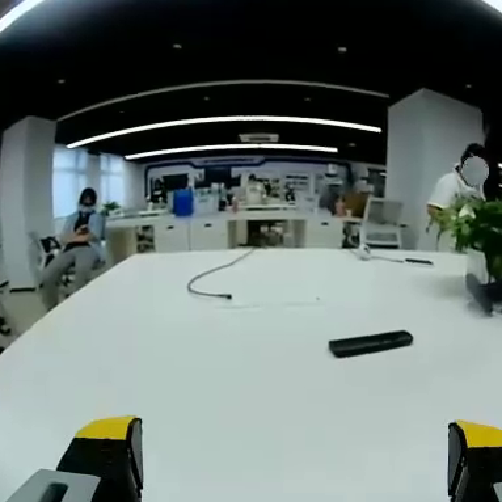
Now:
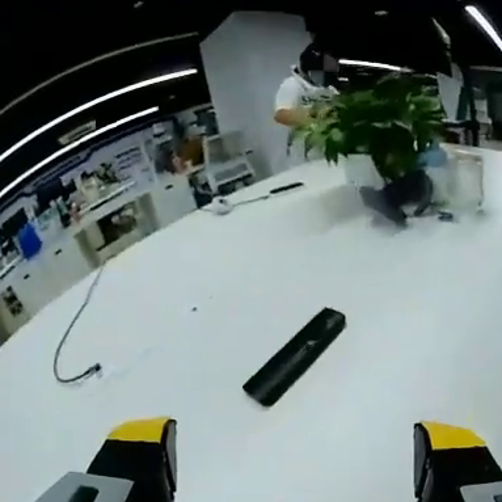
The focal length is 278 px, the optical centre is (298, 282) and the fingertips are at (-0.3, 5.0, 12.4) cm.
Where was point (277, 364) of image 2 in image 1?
[357, 341]
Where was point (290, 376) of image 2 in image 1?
[361, 350]
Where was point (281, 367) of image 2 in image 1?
[358, 344]
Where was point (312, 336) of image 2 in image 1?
[388, 339]
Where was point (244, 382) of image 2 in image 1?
[331, 342]
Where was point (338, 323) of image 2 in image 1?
[407, 340]
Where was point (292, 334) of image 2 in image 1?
[375, 335]
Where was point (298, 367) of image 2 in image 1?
[369, 348]
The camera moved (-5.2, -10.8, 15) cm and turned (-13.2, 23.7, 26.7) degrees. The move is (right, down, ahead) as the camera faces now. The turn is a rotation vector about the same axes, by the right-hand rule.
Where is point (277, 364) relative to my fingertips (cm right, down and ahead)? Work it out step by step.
In image 1: (357, 341)
Lens distortion: small
Without the rotation = (357, 341) rotated by (13.2, -23.7, -26.7) degrees = (249, 272)
Parallax in y = 272 - 364 = -92 px
Pixels from centre = 272 - 282 = -10 px
Depth = (focal length * move down - pixels from centre * move ahead) / parallax = (278 * (-10.8) - (-10) * 15) / (-92) = (-3002.4 - (-150)) / (-92) = -2852.4 / (-92) = 31.0 cm
Right of the camera ≈ -2.4 cm
Down from the camera ≈ 9.4 cm
Offset = (right, down, depth) - fingertips = (-2.4, 9.4, 31.0) - (-0.3, 5.0, 12.4) = (-2.1, 4.4, 18.6) cm
Is that point where the fingertips would close? no
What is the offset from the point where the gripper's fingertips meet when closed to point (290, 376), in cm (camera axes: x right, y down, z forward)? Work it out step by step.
In image 1: (361, 350)
Lens distortion: small
Without the rotation = (361, 350) rotated by (13.2, -23.7, -26.7) degrees = (256, 278)
Parallax in y = 278 - 376 = -98 px
Pixels from centre = 278 - 282 = -4 px
Depth = (focal length * move down - pixels from centre * move ahead) / parallax = (278 * (-10.8) - (-4) * 15) / (-98) = (-3002.4 - (-60)) / (-98) = -2942.4 / (-98) = 30.0 cm
Right of the camera ≈ -0.9 cm
Down from the camera ≈ 10.6 cm
Offset = (right, down, depth) - fingertips = (-0.9, 10.6, 30.0) - (-0.3, 5.0, 12.4) = (-0.6, 5.6, 17.6) cm
Is that point where the fingertips would close? no
